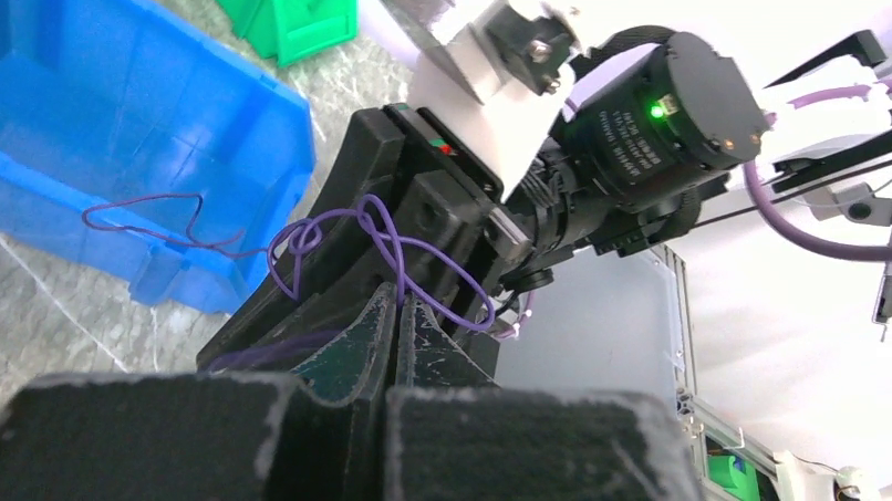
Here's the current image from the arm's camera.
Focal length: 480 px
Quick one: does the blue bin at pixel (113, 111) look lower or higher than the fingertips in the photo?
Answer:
Higher.
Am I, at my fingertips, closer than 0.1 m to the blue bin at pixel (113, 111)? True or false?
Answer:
False.
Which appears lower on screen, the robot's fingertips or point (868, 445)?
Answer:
Point (868, 445).
